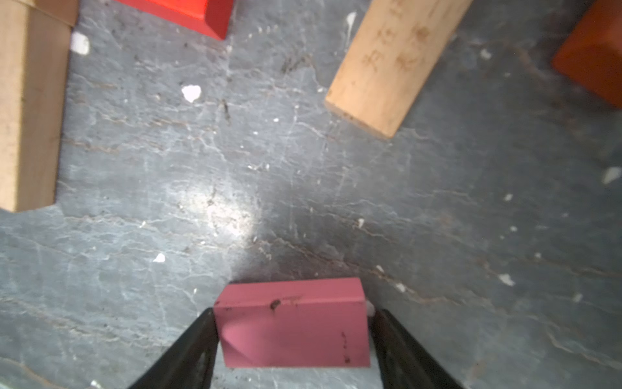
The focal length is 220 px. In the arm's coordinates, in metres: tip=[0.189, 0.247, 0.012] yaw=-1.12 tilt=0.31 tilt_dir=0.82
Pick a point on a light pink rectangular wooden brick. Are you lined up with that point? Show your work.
Light pink rectangular wooden brick: at (292, 333)
Going straight down, the gripper lands at: (301, 319)
Error right in the picture ≈ -0.002 m
Error up in the picture ≈ 0.003 m
Picture right, in the arm's axes = (cos(yaw), sin(yaw)) = (cos(-1.12), sin(-1.12)) = (0.436, -0.900)
Picture up, in the arm's axes = (-sin(yaw), cos(yaw)) = (0.900, 0.436)
Move = error right · picture right + error up · picture up = -0.002 · (0.436, -0.900) + 0.003 · (0.900, 0.436) = (0.002, 0.003) m
Target = tip + move = (0.189, 0.247) + (0.002, 0.003) = (0.191, 0.250) m
Distance to move = √(0.002² + 0.003²) = 0.004 m
Lined up (within 0.02 m)? 0.004 < 0.02, so yes
